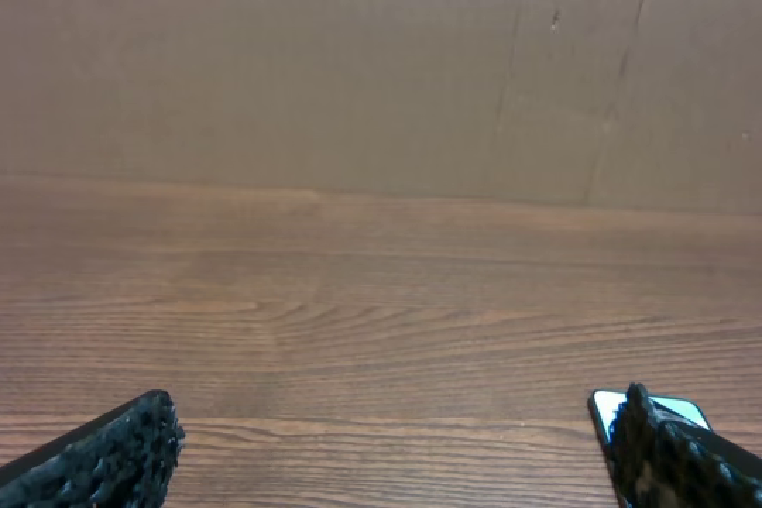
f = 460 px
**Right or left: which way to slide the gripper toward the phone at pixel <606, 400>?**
Right

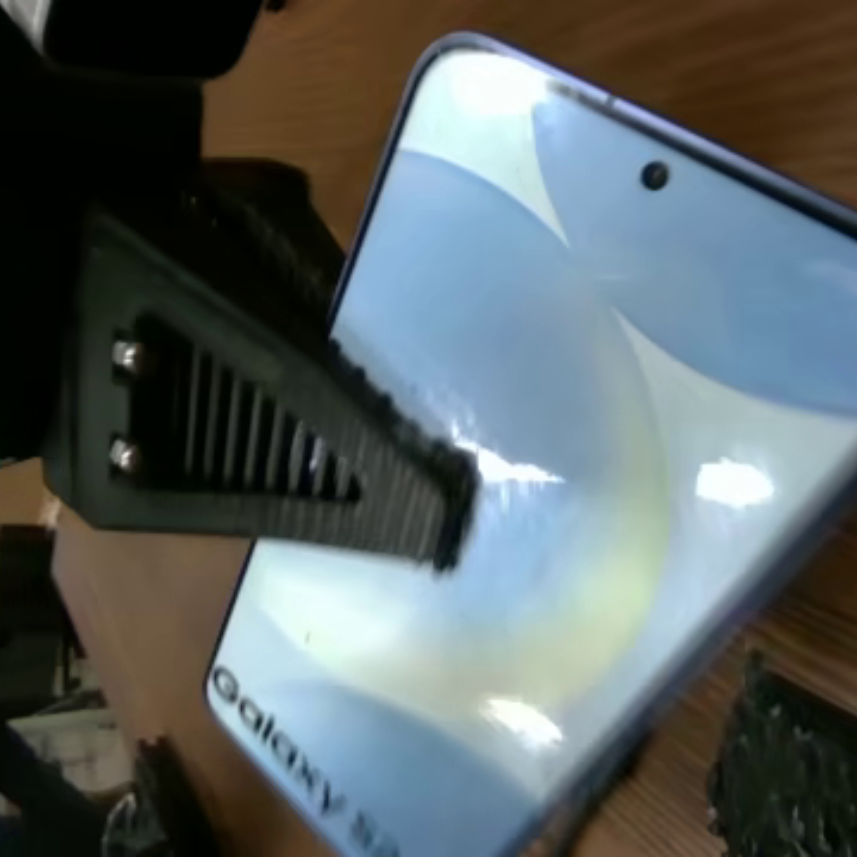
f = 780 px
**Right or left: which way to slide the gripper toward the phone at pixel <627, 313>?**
Right

